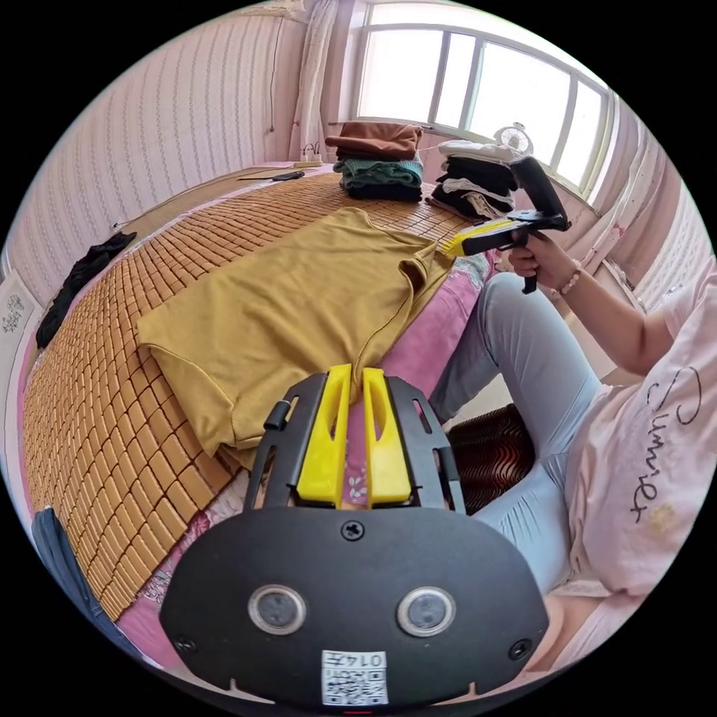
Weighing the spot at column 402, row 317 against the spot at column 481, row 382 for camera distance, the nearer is the spot at column 402, row 317.
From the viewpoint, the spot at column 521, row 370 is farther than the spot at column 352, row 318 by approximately 0.106 m.
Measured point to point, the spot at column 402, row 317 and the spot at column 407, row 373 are 0.080 m apart.
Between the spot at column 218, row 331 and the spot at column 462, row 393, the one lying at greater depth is the spot at column 462, row 393.
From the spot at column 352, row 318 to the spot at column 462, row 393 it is 0.507 m.
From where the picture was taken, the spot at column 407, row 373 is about 0.263 m away.
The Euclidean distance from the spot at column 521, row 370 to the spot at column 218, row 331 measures 0.579 m.
